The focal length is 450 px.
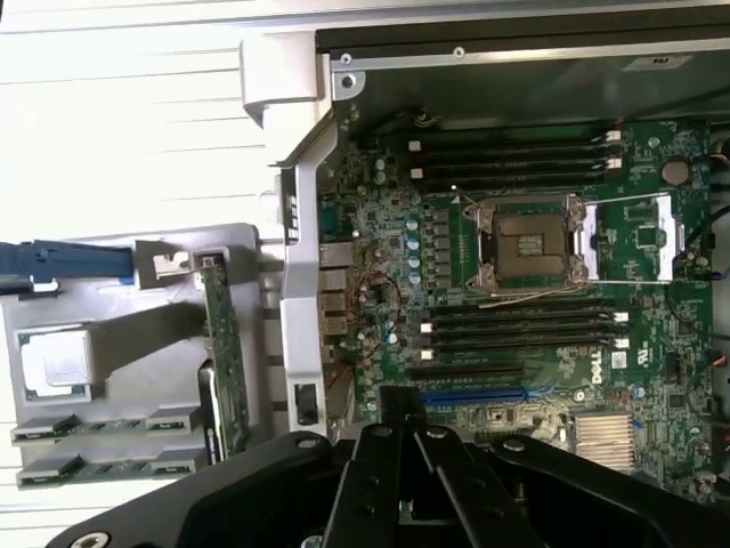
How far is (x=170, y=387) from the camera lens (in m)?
0.37

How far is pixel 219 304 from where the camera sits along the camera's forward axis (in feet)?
1.03

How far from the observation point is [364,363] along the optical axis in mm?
357

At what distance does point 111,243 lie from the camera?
36.1cm

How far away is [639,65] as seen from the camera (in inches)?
9.24

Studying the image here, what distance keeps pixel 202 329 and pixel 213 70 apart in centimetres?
21.3

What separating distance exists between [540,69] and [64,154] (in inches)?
14.67

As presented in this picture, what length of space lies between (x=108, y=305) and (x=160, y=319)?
0.08 meters

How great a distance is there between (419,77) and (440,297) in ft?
0.58

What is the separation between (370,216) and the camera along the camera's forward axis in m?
0.35

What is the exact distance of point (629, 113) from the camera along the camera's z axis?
1.055 feet

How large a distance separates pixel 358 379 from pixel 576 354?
0.17 metres

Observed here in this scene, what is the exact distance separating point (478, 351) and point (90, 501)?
35.7 cm

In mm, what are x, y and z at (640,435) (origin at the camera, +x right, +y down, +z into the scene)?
(220, 124, 354)

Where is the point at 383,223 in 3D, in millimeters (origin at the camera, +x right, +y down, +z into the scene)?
(15, -43, 350)

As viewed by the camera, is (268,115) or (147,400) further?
(147,400)

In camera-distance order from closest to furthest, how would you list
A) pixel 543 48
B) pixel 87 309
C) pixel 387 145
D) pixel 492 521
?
pixel 492 521
pixel 543 48
pixel 387 145
pixel 87 309

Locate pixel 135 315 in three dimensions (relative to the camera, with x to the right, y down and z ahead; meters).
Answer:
(-0.153, 0.024, 0.298)

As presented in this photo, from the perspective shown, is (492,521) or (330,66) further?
(330,66)

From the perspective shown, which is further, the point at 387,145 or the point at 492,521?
the point at 387,145

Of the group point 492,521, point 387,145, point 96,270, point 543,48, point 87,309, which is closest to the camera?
point 492,521

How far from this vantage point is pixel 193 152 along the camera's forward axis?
371 millimetres

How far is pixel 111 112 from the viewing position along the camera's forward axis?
0.37m
